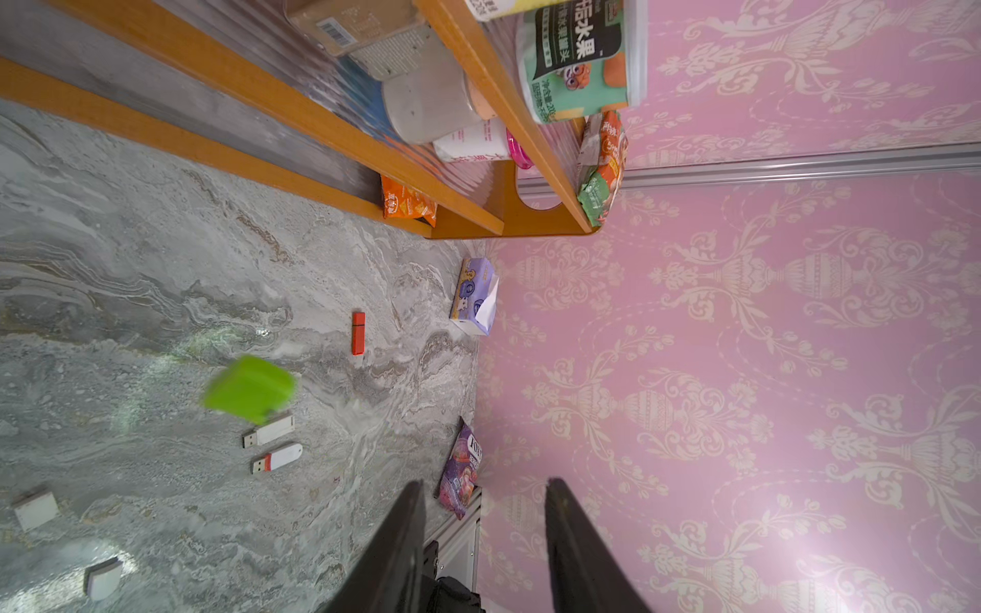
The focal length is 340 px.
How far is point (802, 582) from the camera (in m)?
0.623
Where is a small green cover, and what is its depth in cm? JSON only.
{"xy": [253, 386], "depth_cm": 35.4}
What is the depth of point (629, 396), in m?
0.763
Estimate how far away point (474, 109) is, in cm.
27.9
